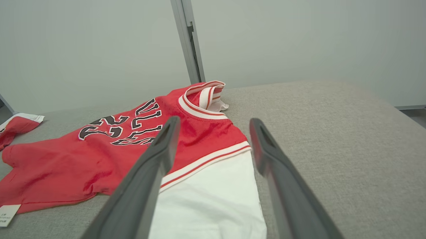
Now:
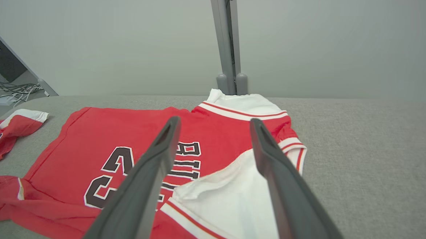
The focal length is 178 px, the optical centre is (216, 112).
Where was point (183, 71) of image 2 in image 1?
[159, 88]
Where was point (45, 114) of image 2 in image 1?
[42, 116]
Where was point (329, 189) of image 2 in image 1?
[260, 114]
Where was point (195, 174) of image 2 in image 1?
hidden
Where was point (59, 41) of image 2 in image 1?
[44, 72]
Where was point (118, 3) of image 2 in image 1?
[104, 37]
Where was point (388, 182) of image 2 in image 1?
[295, 107]
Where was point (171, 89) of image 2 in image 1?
hidden
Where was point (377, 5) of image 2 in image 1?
[289, 26]
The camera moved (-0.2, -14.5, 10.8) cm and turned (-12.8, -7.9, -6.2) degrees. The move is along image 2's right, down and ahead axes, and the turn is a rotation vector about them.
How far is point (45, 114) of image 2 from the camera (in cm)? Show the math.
Match in image 1: (42, 116)
Lens distortion: too large to triangulate
Depth by eye ≈ 38.7 cm
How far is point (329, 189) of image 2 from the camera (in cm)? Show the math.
Match in image 1: (260, 114)
Lens distortion: small
Corrected for the turn = (260, 114) rotated by (12.8, 7.9, 6.2) degrees = (290, 79)
Shift in y = 79 - 189 = -110 px
Pixels from centre = 79 - 112 = -33 px
Depth = (focal length × move down - pixels from centre × move ahead) / shift = (178 × (-14.5) - (-33) × 10.8) / (-110) = (-2581 - (-356.4)) / (-110) = -2224.6 / (-110) = 20.2 cm
